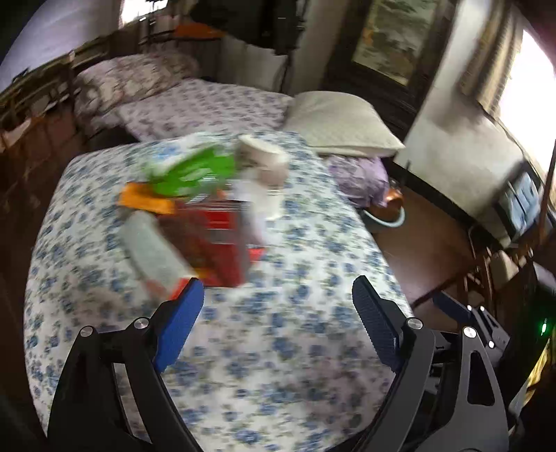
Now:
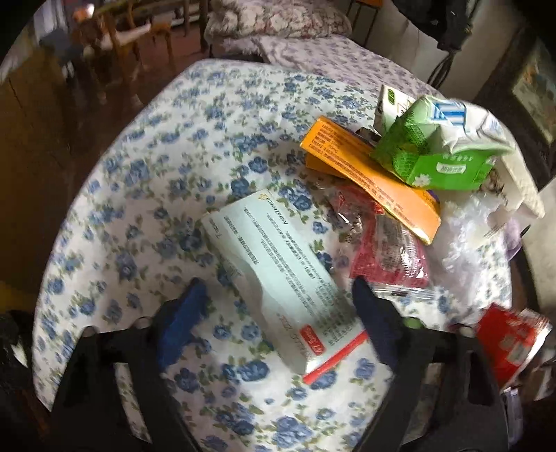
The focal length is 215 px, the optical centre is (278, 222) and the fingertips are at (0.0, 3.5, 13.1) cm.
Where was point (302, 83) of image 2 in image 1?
[137, 155]
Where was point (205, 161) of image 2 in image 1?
[90, 231]
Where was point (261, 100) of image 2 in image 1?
[112, 179]
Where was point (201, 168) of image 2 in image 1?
[89, 236]
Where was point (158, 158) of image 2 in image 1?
[65, 239]
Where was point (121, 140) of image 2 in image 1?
[41, 236]
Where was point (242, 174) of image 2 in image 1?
[110, 231]
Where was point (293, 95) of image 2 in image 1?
[133, 166]
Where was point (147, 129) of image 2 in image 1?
[53, 224]
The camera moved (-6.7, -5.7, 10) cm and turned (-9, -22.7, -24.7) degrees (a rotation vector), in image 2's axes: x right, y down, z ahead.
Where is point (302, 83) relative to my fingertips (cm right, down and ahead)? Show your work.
Match in image 1: (137, 155)
Lens distortion: too large to triangulate
Estimated depth ≈ 22.1 cm
Right of the camera ≈ 3.0 cm
Down from the camera ≈ -16.9 cm
Offset = (right, down, depth) − fingertips = (3.0, -16.9, 22.1) − (0.0, 3.5, 13.1) = (3.0, -20.4, 9.0) cm
Between the fingers? no
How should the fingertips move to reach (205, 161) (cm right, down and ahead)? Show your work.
Match in image 1: (90, 231)
Lens distortion: too large to triangulate
Estimated depth ≈ 15.7 cm
Right of the camera ≈ -5.7 cm
Down from the camera ≈ -4.8 cm
Offset = (right, down, depth) − fingertips = (-5.7, -4.8, 15.7) − (0.0, 3.5, 13.1) = (-5.7, -8.3, 2.6) cm
Between the fingers? no
